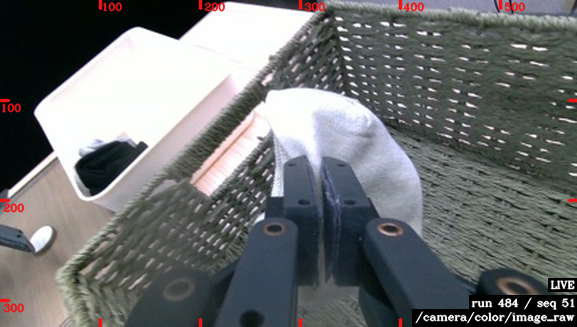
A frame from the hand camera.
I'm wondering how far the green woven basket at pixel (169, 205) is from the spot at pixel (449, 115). Roughly 21.9 centimeters
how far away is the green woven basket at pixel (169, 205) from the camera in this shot Roughly 19.6 centimeters
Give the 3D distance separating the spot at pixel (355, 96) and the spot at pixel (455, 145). Roughly 10.0 centimeters
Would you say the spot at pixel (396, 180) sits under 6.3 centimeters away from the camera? No
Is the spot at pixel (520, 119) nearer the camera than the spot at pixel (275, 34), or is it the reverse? The spot at pixel (520, 119)
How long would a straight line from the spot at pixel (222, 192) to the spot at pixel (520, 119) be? Roughly 21.2 centimeters
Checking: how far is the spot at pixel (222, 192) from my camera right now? Roughly 22.6 centimeters
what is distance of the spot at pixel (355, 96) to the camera Roughly 29.1 centimeters
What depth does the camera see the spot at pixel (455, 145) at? Roughly 24.9 centimeters
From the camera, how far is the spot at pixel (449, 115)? Roughly 23.2 centimeters
